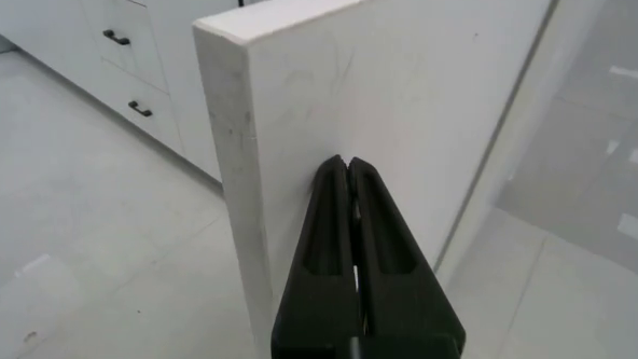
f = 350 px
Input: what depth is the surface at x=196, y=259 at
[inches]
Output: 34
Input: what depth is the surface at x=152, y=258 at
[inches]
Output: 34
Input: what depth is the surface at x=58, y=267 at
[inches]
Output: 33
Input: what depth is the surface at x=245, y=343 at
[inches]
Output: 28
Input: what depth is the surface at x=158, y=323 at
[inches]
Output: 30
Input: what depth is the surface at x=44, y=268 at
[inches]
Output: 33
